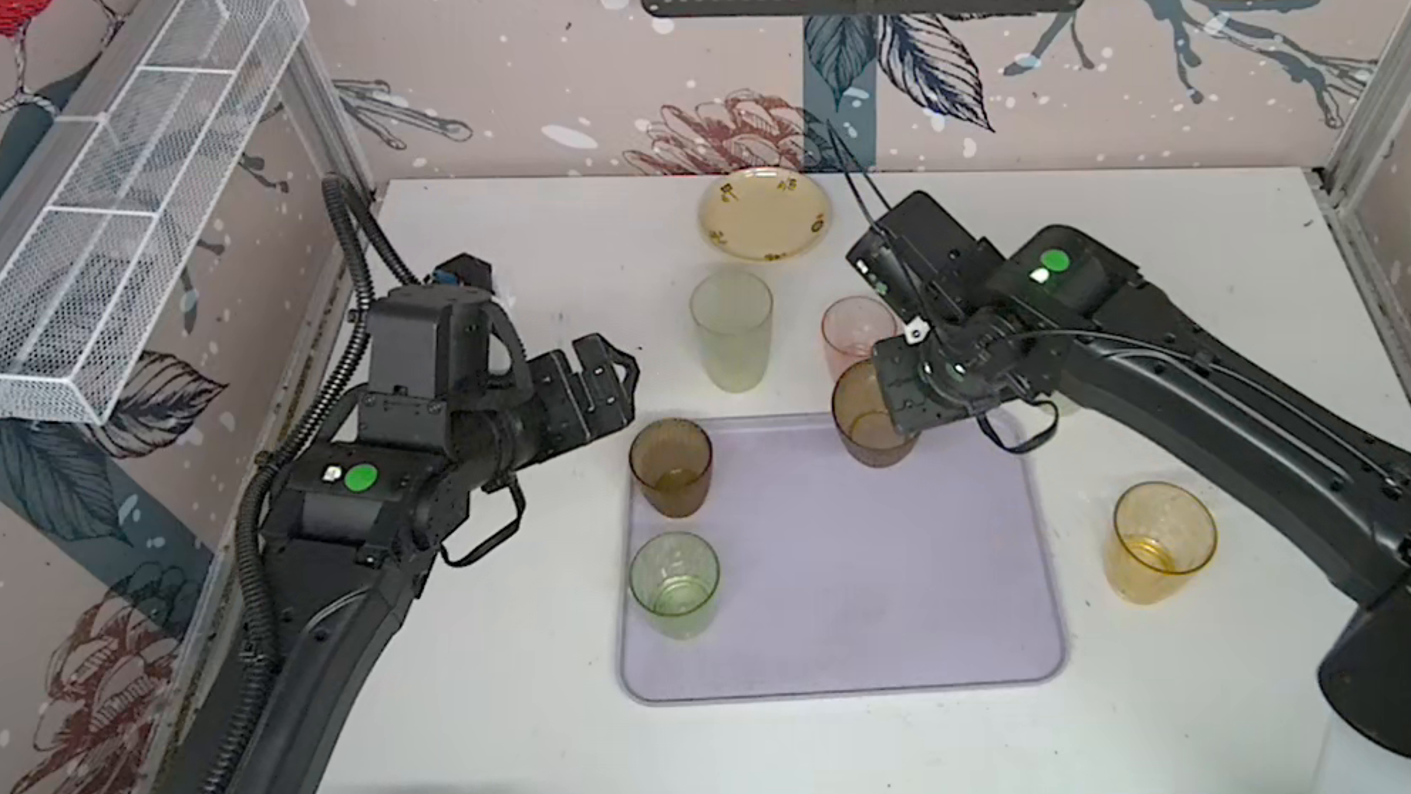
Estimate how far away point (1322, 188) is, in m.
1.255
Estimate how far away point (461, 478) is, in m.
0.552
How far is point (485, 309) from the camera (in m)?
0.591
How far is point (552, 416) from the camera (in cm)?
67.4
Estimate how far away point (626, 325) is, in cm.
109.5
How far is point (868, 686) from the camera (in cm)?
84.4
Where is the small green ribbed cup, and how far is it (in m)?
(673, 572), 0.907 m
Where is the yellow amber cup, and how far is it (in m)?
(1158, 541), 0.929 m
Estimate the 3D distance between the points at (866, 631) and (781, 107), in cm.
59.4
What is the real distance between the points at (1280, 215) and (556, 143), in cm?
85.4
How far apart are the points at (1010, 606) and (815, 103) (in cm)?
59.1
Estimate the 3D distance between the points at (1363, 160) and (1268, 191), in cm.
11.9
